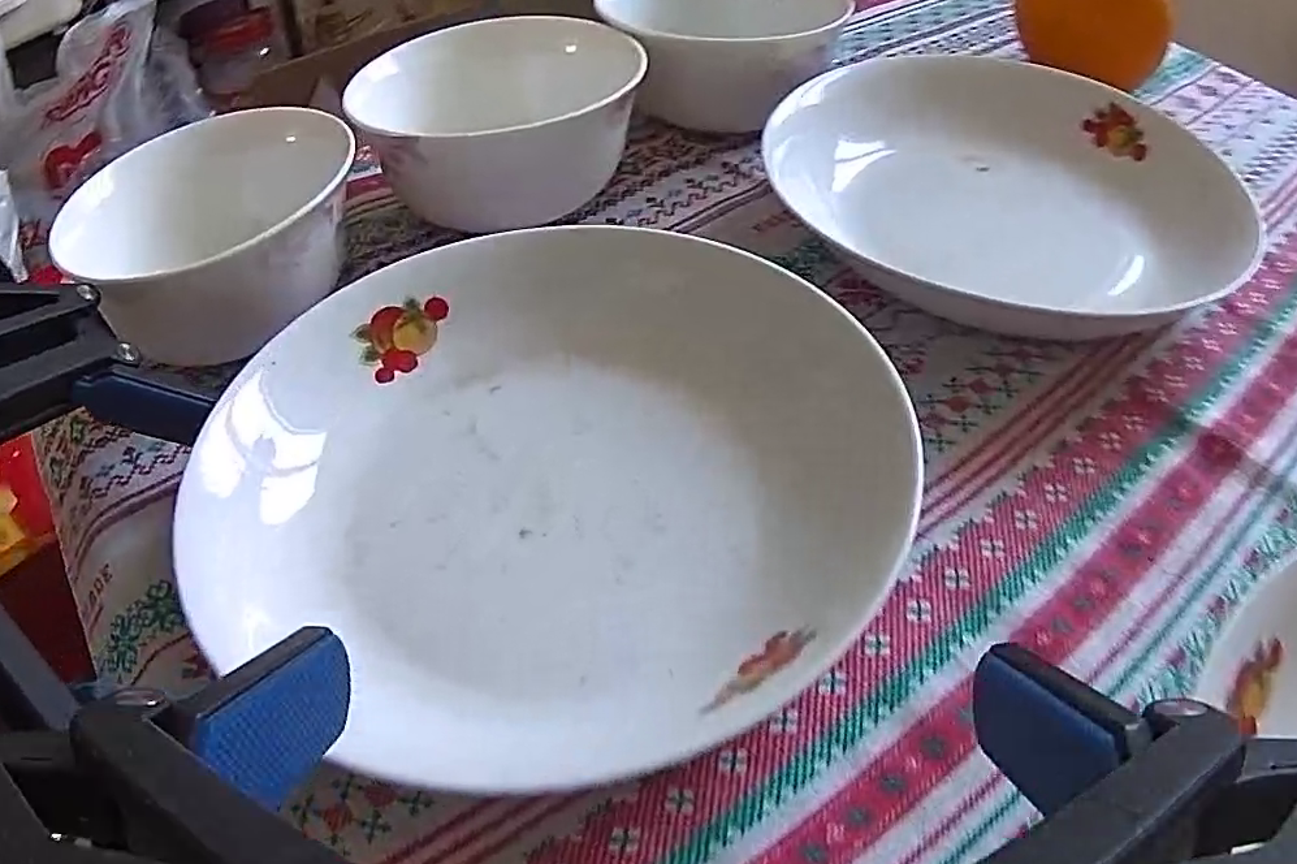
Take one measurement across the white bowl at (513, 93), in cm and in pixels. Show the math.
True size ~ 9.0 cm
Opposite edges: (369, 143), (632, 105)
Size in the image = sqrt((632 - 369)**2 + (143 - 105)**2) = 266 px
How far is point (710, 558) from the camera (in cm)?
23.5
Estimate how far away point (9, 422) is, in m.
0.20
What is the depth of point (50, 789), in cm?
7.5
